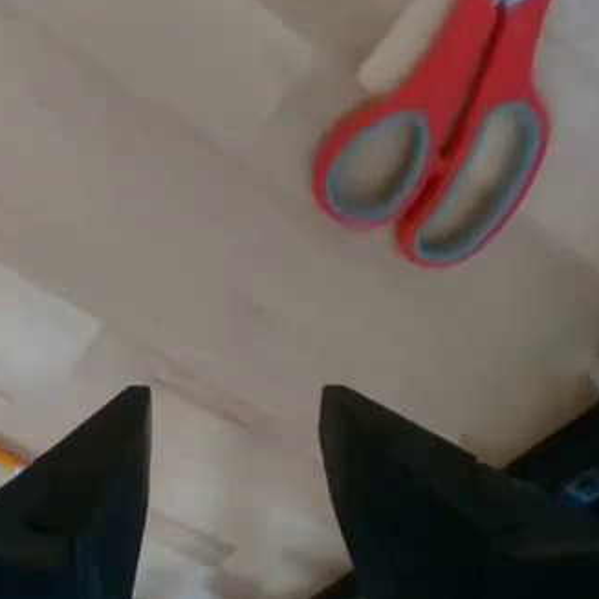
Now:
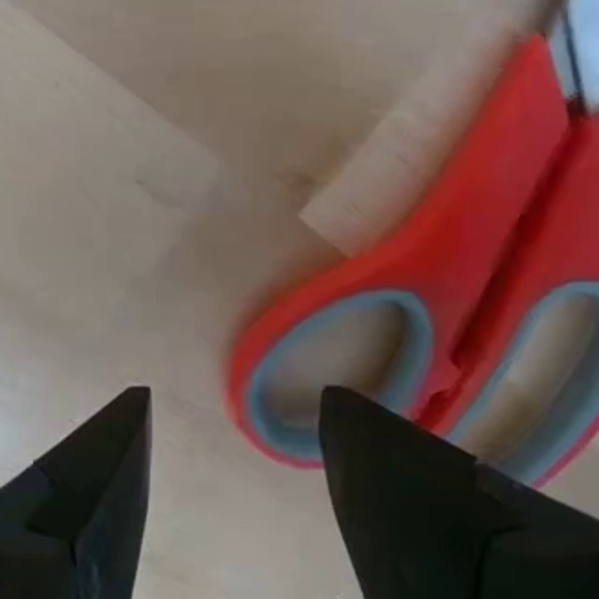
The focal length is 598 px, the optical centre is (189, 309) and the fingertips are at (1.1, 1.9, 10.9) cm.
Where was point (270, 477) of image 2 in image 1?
[336, 242]
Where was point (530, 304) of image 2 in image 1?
[482, 119]
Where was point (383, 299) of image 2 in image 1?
[403, 118]
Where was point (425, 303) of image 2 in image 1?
[426, 118]
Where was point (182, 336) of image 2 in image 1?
[286, 152]
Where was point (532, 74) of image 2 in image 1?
out of view
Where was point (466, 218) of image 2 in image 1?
[446, 69]
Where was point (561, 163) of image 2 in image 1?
[494, 36]
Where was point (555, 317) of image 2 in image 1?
[497, 126]
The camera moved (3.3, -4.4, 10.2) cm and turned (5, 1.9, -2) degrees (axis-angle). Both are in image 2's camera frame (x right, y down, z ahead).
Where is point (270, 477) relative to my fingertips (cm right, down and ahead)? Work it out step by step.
In image 1: (336, 242)
Lens distortion: small
Corrected for the turn = (336, 242) rotated by (-5, -1.9, 2) degrees = (316, 300)
Shift in y = 300 - 477 = -177 px
Pixels from centre = 300 - 309 = -9 px
Depth = (focal length * move down - pixels from centre * move ahead) / shift = (598 * (-4.4) - (-9) * 10.2) / (-177) = (-2631.2 - (-91.8)) / (-177) = -2539.4 / (-177) = 14.3 cm
Right of the camera = (x - centre x) * depth / focal length = (270 - 189) * 14.3 / 598 = 1.9 cm
Down from the camera = (y - centre y) * depth / focal length = (477 - 309) * 14.3 / 598 = 4.0 cm
From the fingertips = (right, down, depth) - fingertips = (1.9, 4.0, 14.3) - (1.1, 1.9, 10.9) = (0.8, 2.1, 3.4) cm
Between the fingers? no
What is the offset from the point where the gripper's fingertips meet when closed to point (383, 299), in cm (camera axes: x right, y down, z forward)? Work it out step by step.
In image 1: (403, 118)
Lens distortion: small
Corrected for the turn = (403, 118) rotated by (-5, -1.9, 2) degrees = (382, 183)
Shift in y = 183 - 299 = -116 px
Pixels from centre = 183 - 309 = -126 px
Depth = (focal length * move down - pixels from centre * move ahead) / shift = (598 * (-4.4) - (-126) * 10.2) / (-116) = (-2631.2 - (-1285.2)) / (-116) = -1346 / (-116) = 11.6 cm
Right of the camera = (x - centre x) * depth / focal length = (383 - 189) * 11.6 / 598 = 3.8 cm
Down from the camera = (y - centre y) * depth / focal length = (299 - 309) * 11.6 / 598 = -0.2 cm
From the fingertips = (right, down, depth) - fingertips = (3.8, -0.2, 11.6) - (1.1, 1.9, 10.9) = (2.7, -2.1, 0.7) cm
Between the fingers? maybe
